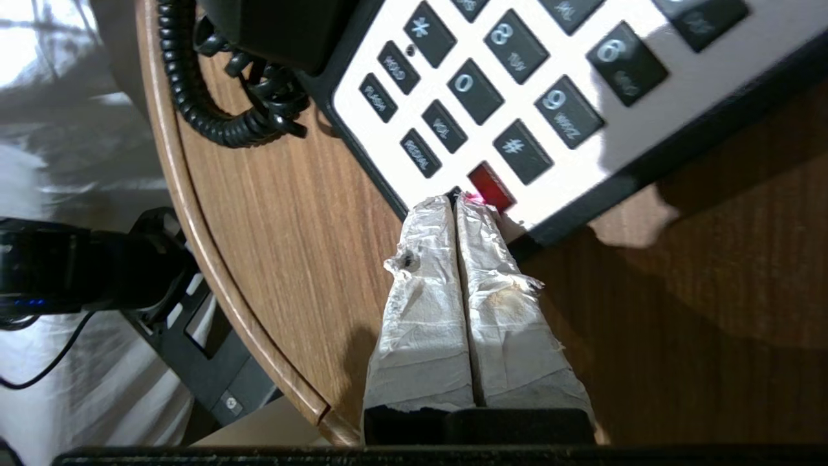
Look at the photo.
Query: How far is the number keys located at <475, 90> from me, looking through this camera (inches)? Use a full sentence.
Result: Along the camera's viewing axis, the number keys located at <475, 90> is 4.2 inches out.
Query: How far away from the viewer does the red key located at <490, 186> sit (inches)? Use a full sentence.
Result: The red key located at <490, 186> lies at roughly 4.5 inches from the camera.
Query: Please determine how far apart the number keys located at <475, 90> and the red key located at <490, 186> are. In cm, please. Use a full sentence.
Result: The number keys located at <475, 90> and the red key located at <490, 186> sit about 2.6 centimetres from each other.
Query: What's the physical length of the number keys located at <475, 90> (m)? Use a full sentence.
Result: The object referred to as the number keys located at <475, 90> is roughly 0.014 metres long.
